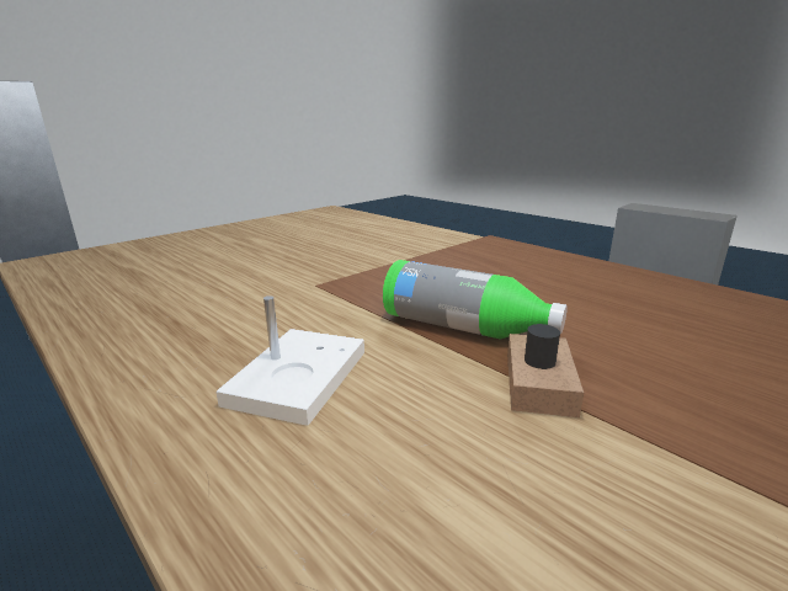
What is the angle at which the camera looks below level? ~22 deg
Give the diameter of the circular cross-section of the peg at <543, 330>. ~2.7 cm
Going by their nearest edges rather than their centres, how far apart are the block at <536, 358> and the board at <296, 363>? ~14.8 cm
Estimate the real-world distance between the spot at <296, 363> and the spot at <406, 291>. ~15.2 cm
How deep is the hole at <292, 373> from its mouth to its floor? ~0.5 cm
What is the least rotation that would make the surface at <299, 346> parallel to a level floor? ~0 deg
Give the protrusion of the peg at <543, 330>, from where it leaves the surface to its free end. ~3.1 cm
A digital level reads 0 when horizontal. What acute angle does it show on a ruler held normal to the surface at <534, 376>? ~90 deg
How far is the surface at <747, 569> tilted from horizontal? ~0 deg
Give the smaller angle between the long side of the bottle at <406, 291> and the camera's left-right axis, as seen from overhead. ~29 deg
